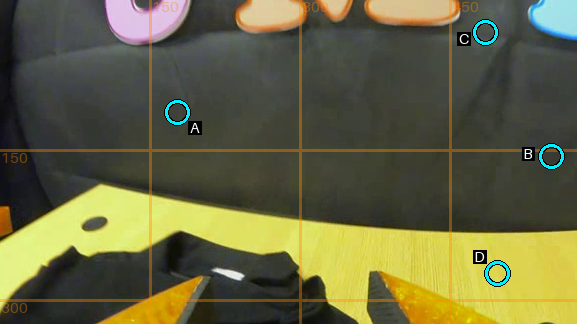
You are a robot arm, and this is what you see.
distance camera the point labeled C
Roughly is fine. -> 39 centimeters.
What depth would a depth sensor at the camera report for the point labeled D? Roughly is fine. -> 32 centimeters.
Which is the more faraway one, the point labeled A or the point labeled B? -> The point labeled A.
